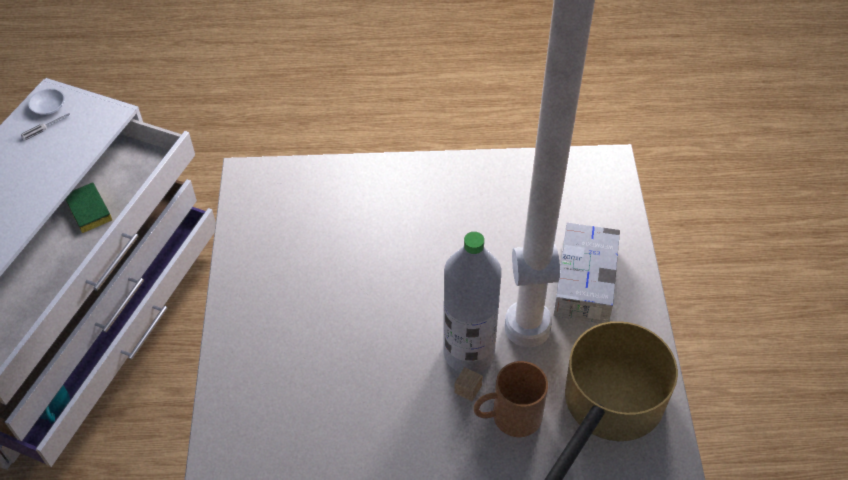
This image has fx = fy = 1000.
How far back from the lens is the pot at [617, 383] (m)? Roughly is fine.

1.7 m.

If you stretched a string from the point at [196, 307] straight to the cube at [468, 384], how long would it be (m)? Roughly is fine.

1.2 m.

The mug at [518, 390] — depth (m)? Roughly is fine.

1.6 m.

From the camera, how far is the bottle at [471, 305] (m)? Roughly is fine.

1.5 m.

